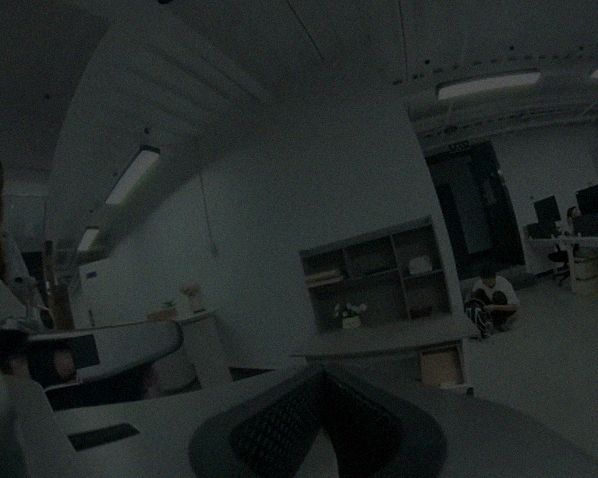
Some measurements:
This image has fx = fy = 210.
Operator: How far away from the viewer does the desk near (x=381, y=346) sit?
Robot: ~88 cm
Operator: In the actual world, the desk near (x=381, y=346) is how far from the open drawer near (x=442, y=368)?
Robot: ~32 cm
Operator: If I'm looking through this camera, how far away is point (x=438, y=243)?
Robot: ~103 cm
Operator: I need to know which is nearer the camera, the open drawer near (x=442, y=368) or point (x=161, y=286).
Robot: the open drawer near (x=442, y=368)
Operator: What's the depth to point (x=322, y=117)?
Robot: ~149 cm
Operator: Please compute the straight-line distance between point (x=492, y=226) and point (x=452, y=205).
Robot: ~93 cm
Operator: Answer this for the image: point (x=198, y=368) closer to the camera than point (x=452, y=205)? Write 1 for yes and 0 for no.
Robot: 1
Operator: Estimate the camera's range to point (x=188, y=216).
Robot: ~216 cm
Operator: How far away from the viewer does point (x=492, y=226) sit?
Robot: ~309 cm
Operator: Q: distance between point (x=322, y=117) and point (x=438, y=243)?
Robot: ~122 cm
